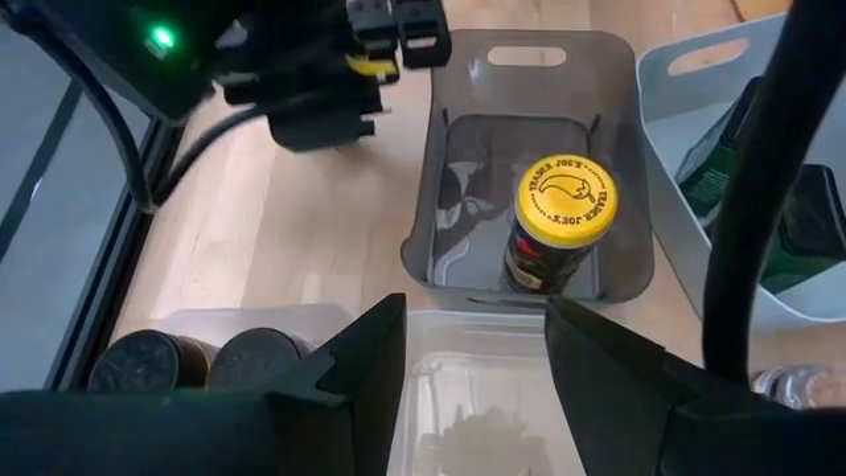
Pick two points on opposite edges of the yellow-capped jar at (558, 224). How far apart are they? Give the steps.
Actual size ≈ 4.3 cm
Endpoints: (516, 217), (603, 233)
Apparent size = √((603 − 516)² + (233 − 217)²) = 88 px
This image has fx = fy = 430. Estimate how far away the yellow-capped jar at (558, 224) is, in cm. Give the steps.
Distance from the camera = focal length × actual size ÷ apparent size = 430 × 4.3 ÷ 88 = 21.0 cm
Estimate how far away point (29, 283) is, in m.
1.355
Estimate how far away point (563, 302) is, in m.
0.100
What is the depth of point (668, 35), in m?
0.395
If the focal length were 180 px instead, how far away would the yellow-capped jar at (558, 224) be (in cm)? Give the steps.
Distance from the camera = focal length × actual size ÷ apparent size = 180 × 4.3 ÷ 88 = 8.8 cm
